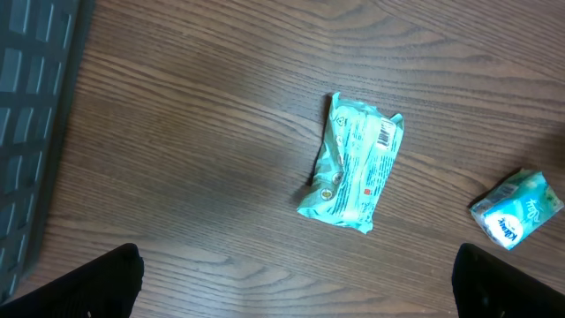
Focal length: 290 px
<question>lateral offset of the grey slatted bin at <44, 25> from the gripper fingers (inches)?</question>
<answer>Something like 6 inches to the left.</answer>
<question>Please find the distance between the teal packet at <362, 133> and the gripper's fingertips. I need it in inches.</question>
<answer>The fingertips are 8 inches from the teal packet at <362, 133>.</answer>
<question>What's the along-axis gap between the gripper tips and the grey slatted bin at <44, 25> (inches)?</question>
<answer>Roughly 5 inches ahead of the tips.</answer>
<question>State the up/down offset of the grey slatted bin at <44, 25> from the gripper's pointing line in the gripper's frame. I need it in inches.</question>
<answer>3 inches up in the wrist view.</answer>
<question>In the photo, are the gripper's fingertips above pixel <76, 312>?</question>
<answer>Yes.</answer>
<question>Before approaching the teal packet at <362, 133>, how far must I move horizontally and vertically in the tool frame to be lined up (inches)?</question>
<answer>The sideways and vertical offset from the gripper's axis to the teal packet at <362, 133> is 3 inches to the right and 1 inch down.</answer>
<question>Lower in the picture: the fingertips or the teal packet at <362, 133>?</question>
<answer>The fingertips are lower in the picture.</answer>
